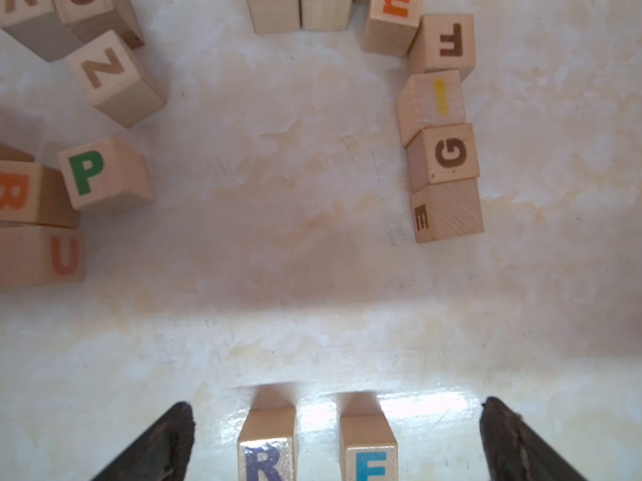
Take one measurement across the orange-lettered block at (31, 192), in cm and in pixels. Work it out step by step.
Real size ≈ 2.9 cm
Opposite edges: (28, 223), (34, 163)
Apparent size = √((34 - 28)² + (223 - 163)²) = 60 px
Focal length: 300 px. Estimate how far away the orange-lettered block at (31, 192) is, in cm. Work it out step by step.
Depth = focal length · real size / apparent size = 300 · 2.9 / 60 = 14.5 cm
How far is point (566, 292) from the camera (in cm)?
20.1
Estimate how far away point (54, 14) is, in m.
0.163
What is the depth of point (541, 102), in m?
0.206
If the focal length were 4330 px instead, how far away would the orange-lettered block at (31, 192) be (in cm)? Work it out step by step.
Depth = focal length · real size / apparent size = 4330 · 2.9 / 60 = 209.3 cm
